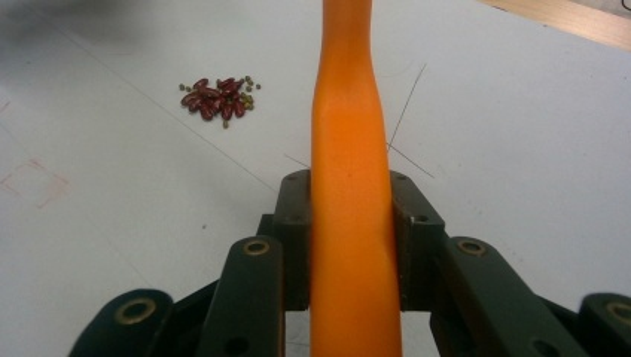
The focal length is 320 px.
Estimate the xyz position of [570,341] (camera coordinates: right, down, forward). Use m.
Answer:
(0.037, 0.024, 0.047)

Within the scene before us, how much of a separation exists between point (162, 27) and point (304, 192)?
1.010ft

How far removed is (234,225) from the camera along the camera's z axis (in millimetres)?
206

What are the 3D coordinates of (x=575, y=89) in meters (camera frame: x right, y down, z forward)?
(0.213, -0.072, 0.262)

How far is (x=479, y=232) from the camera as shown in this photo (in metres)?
0.200

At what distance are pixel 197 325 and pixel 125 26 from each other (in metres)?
0.353

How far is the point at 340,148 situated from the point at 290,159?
13.8 centimetres

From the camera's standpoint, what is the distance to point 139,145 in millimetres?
241

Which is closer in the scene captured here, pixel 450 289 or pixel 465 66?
pixel 450 289

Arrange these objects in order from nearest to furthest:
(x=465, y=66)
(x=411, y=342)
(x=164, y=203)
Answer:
(x=411, y=342) < (x=164, y=203) < (x=465, y=66)

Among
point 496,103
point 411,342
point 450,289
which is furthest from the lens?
point 496,103

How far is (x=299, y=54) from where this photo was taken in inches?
11.53

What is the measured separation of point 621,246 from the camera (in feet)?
0.636

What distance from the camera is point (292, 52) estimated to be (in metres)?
0.294

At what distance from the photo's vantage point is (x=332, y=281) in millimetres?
79

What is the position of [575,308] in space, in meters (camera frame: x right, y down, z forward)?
(0.143, 0.072, 0.176)

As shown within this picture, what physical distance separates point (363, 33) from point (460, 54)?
8.56 inches

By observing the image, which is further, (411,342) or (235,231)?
(235,231)

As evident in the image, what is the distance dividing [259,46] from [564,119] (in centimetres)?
26.0

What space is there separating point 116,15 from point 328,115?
1.104 ft

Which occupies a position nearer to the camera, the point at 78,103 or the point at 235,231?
the point at 235,231

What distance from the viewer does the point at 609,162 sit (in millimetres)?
225

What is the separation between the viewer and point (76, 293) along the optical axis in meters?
0.184
